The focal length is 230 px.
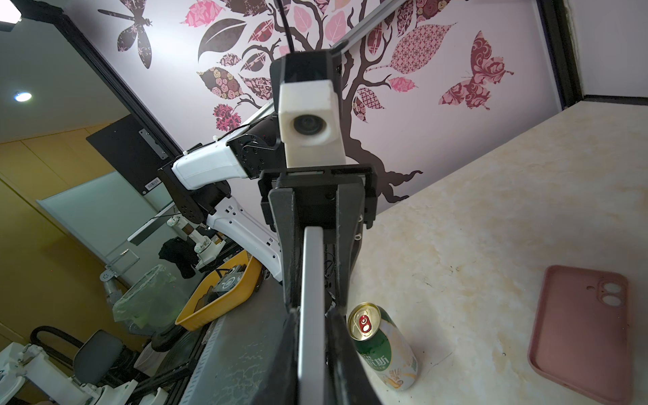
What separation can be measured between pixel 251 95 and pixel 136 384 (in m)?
0.920

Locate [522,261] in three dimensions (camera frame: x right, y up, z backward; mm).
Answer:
(324, -90, -387)

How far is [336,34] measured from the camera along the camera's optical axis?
1.927 ft

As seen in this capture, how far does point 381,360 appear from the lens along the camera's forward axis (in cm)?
31.7

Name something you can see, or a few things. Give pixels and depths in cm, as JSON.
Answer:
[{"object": "pink case", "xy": [579, 333], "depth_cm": 29.2}]

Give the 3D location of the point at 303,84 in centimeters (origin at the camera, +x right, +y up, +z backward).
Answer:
(-1.2, 6.3, -12.8)

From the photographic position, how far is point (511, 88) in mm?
646

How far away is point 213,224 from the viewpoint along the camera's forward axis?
0.445 m

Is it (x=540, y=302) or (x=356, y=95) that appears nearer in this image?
(x=540, y=302)

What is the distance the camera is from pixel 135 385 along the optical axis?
71.4cm

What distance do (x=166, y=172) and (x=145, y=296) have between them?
1166 millimetres

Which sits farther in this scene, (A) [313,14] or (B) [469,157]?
(B) [469,157]

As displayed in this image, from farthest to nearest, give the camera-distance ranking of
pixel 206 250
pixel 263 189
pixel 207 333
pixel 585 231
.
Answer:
1. pixel 206 250
2. pixel 207 333
3. pixel 585 231
4. pixel 263 189

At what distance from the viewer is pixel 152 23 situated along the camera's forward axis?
570 millimetres

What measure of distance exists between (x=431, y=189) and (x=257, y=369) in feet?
2.072

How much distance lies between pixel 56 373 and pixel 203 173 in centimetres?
74.9

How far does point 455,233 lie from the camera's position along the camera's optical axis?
506 mm

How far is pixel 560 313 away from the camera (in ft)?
1.035
